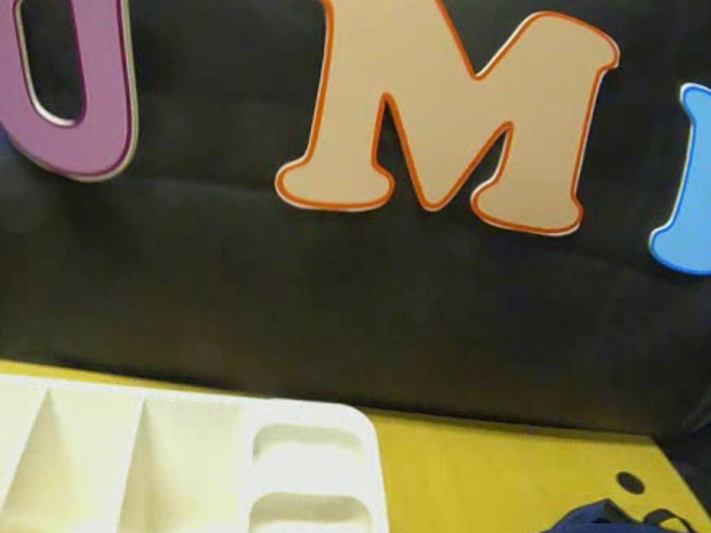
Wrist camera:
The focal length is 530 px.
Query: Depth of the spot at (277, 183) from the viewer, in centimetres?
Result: Depth: 51.6 cm.
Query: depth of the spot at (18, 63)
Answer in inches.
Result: Approximately 16.6 in.
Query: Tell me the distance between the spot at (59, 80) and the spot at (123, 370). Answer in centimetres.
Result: Approximately 45.2 cm.
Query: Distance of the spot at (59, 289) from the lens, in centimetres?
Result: Close to 56.8 cm.
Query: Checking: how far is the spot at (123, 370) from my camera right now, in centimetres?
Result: Looks like 65.7 cm.
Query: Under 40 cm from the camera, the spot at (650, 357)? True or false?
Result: false
